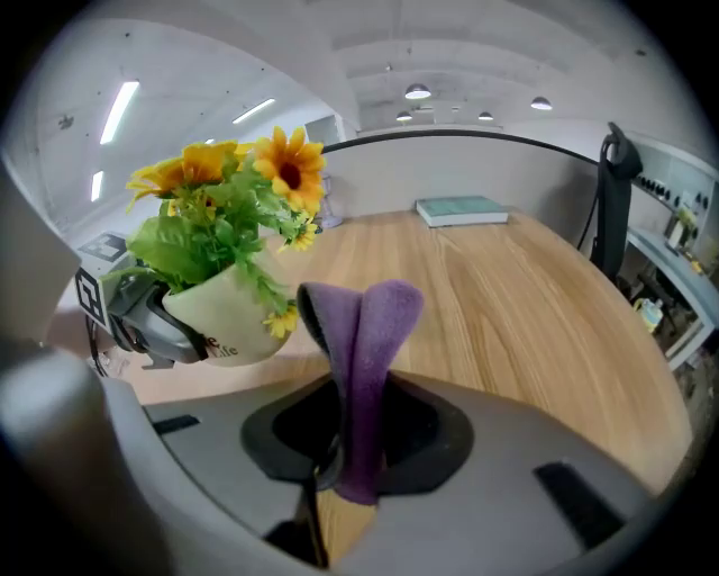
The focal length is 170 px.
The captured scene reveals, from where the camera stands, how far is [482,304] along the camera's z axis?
209mm

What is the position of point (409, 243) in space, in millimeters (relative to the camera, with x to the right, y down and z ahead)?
(116, -93, 373)

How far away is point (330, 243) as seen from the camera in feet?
1.49

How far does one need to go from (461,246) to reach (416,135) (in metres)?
0.38

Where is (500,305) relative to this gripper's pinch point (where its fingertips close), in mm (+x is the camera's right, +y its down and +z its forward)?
(209, -22, 93)

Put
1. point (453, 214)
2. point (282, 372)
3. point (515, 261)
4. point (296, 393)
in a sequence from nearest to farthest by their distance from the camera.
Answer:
point (296, 393) → point (282, 372) → point (515, 261) → point (453, 214)

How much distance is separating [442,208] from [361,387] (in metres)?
0.50

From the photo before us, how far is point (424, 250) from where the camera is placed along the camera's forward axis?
1.120ft

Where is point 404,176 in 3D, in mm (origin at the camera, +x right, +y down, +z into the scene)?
(149, -350, 484)

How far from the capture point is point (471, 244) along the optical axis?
1.070ft

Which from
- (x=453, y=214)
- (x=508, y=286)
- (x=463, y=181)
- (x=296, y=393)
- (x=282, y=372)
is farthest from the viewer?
(x=463, y=181)

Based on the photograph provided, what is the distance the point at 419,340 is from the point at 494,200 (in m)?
0.63

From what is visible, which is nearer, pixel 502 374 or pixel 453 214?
pixel 502 374

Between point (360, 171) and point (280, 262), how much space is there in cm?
38.1

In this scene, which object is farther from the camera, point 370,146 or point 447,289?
point 370,146

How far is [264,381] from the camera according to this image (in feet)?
0.60

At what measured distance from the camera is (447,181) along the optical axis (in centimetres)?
47.4

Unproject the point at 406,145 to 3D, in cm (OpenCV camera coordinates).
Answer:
(14.4, -42.4, 42.4)

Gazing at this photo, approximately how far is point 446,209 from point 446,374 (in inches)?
17.08

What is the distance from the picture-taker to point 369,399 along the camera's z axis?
0.09m

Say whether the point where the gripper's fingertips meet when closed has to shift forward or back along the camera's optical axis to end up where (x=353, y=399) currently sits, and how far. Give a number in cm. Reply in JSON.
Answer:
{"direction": "back", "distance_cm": 2.0}

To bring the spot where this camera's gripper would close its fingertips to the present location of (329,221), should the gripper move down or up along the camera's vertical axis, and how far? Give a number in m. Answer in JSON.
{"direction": "up", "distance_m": 0.269}

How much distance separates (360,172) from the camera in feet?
1.62

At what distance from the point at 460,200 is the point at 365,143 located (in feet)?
1.14

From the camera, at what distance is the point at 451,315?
0.21m

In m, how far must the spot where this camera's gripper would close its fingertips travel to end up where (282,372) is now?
0.14

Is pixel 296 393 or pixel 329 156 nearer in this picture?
pixel 296 393
